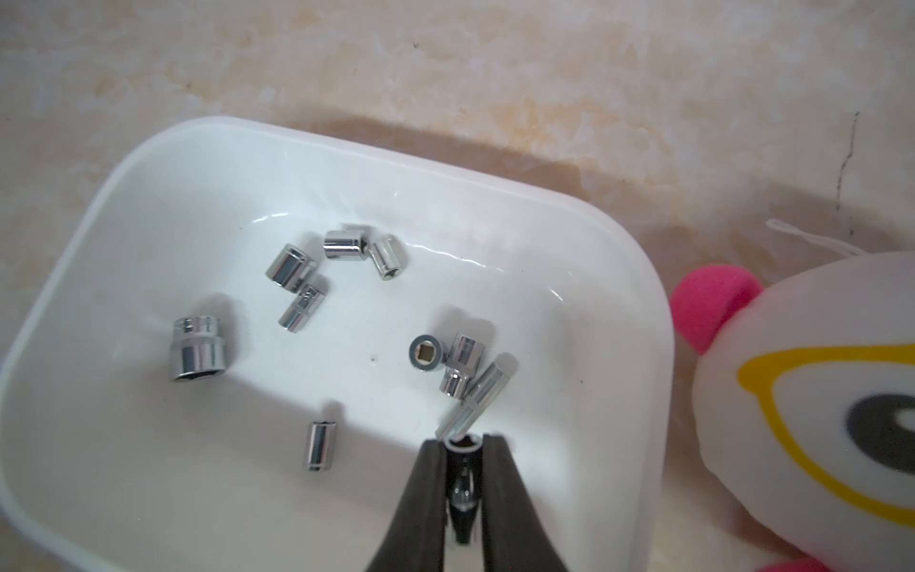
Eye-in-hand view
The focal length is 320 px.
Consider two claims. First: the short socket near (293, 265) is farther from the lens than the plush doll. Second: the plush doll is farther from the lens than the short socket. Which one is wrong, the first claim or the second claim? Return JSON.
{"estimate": "the second claim"}
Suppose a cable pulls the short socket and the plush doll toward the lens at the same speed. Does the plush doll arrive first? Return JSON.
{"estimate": "yes"}
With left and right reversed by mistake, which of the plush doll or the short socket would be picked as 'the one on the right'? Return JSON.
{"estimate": "the short socket"}
